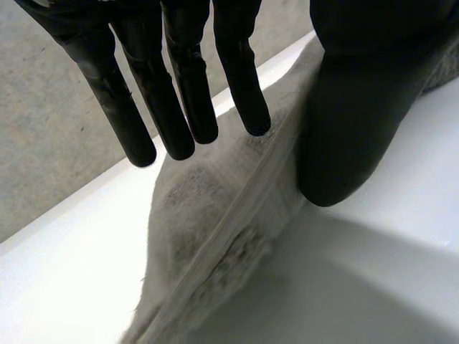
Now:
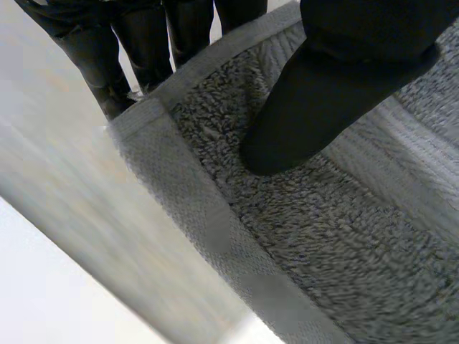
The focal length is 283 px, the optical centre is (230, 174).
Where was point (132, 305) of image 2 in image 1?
out of view
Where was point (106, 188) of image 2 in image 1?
out of view
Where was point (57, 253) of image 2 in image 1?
out of view
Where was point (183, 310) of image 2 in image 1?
out of view
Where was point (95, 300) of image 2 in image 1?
out of view
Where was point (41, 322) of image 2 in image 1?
out of view
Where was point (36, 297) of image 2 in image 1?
out of view
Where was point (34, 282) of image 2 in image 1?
out of view
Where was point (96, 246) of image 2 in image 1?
out of view
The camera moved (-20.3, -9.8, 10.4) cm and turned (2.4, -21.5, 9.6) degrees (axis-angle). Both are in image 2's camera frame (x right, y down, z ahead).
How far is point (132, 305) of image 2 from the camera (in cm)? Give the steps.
In image 1: out of view, so can't triangulate
Estimated depth ≈ 54.6 cm
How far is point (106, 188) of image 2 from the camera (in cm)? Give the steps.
In image 1: out of view, so can't triangulate
Estimated depth ≈ 52.7 cm
